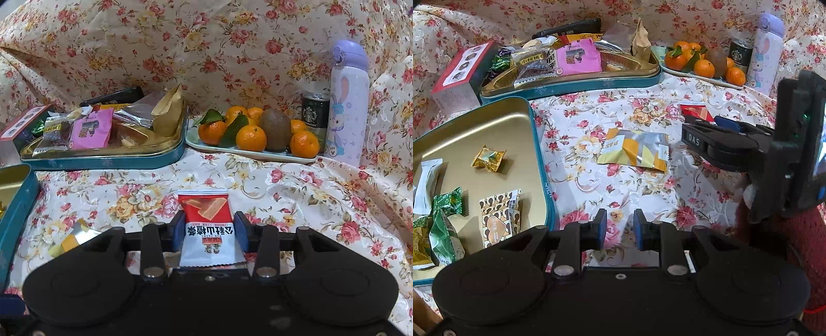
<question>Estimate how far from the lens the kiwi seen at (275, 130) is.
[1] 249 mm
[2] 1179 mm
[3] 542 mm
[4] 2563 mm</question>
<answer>[1]</answer>
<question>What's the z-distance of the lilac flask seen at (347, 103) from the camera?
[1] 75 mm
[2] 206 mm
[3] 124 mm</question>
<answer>[2]</answer>
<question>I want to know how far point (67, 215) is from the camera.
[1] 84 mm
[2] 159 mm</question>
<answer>[2]</answer>
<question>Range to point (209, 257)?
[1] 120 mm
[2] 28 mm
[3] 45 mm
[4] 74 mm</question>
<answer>[1]</answer>
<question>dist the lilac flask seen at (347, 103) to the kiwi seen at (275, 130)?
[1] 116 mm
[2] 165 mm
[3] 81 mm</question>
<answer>[1]</answer>
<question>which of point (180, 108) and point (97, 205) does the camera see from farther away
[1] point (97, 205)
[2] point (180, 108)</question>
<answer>[2]</answer>
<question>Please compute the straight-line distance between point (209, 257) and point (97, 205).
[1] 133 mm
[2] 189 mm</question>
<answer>[1]</answer>
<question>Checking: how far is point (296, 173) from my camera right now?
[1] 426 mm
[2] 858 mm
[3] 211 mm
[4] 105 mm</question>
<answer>[3]</answer>
